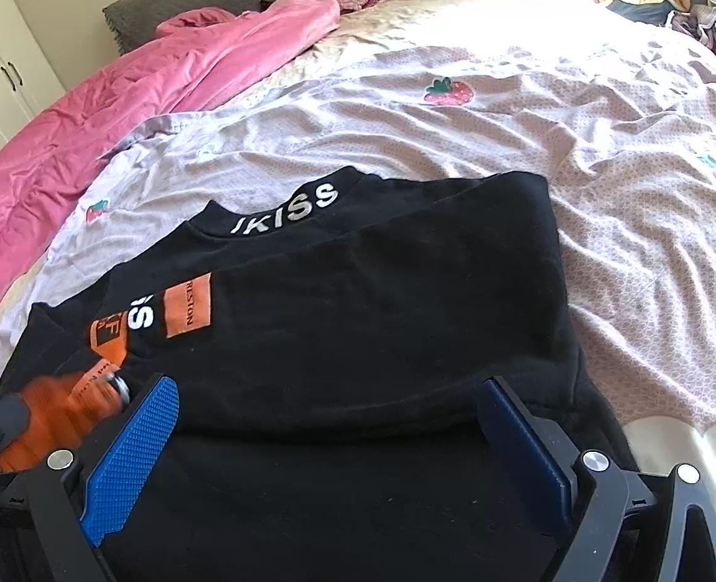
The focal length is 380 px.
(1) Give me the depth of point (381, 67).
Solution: 480 mm
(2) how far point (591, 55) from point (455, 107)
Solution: 251 mm
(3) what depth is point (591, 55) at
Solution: 362 mm
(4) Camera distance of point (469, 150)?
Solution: 295 mm
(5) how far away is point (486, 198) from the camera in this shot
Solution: 221 mm
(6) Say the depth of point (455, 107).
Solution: 340 mm
